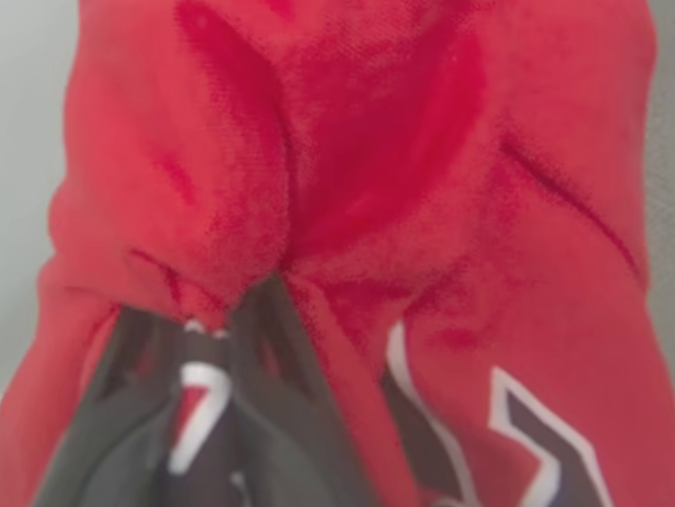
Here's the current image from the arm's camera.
(1) Give the depth of the spot at pixel (28, 50) relative to the camera. Give it in meters. Digits only.
Solution: 0.459
(2) From this vantage point, how far off is the spot at pixel (19, 0) (meters)? Digits only.
Solution: 0.435
(3) How far off is the spot at pixel (7, 202) from whoever took this picture (meters)? Digits only.
Solution: 0.523
(4) Say the depth of the spot at pixel (27, 168). Give it in meters. Digits only.
Solution: 0.515
(5) What depth would a depth sensor at the camera report for the spot at pixel (19, 113) (meters)? Digits only.
Solution: 0.483
(6) Measure the straight-line distance from the spot at pixel (19, 113) to the spot at pixel (28, 50). Give it in meters. Digits only.
Solution: 0.046
(7) Kindly provide the distance between the spot at pixel (27, 168) and the spot at pixel (7, 202). Give it in meters. Digits only.
Solution: 0.031
